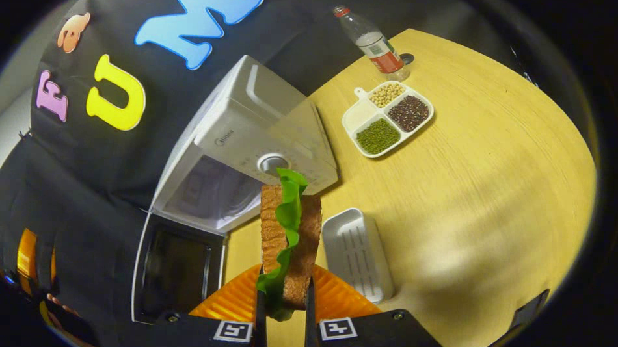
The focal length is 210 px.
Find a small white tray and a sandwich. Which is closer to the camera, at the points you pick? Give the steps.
Small white tray: pixel (363, 114), depth ~ 36.6 cm
Sandwich: pixel (291, 208), depth ~ 11.1 cm
Compare the depths: 11.1 < 36.6
Closer: sandwich
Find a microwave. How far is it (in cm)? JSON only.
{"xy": [253, 132], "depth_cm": 26.1}
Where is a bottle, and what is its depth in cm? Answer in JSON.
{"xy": [363, 32], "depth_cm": 25.7}
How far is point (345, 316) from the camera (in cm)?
7.1
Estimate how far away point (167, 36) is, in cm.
41.0
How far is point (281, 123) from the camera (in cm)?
30.5
